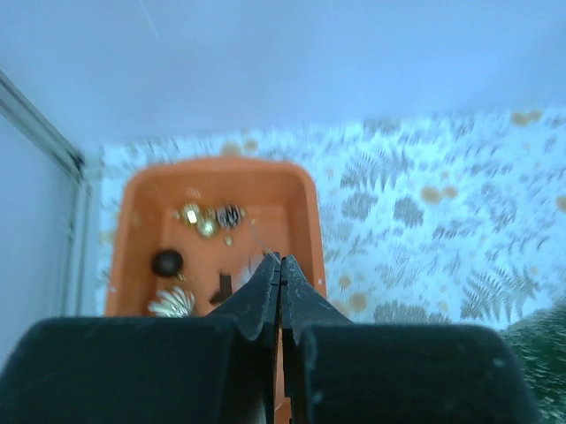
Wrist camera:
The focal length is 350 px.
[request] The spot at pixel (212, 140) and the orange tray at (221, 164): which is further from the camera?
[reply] The spot at pixel (212, 140) sits farther back.
